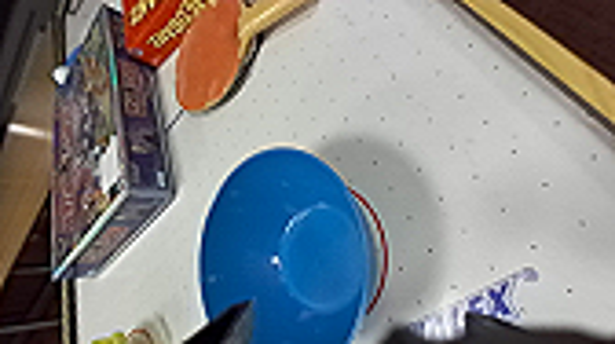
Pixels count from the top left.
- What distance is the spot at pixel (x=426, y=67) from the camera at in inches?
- 9.5 inches
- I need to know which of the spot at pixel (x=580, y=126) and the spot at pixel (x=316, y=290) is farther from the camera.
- the spot at pixel (x=316, y=290)
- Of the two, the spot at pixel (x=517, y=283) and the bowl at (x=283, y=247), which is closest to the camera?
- the spot at pixel (x=517, y=283)
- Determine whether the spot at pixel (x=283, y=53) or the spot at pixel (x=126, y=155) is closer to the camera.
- the spot at pixel (x=283, y=53)
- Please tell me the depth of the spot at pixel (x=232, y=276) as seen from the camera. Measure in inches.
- 10.9 inches
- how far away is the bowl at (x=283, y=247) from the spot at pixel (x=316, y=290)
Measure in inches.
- 1.9 inches
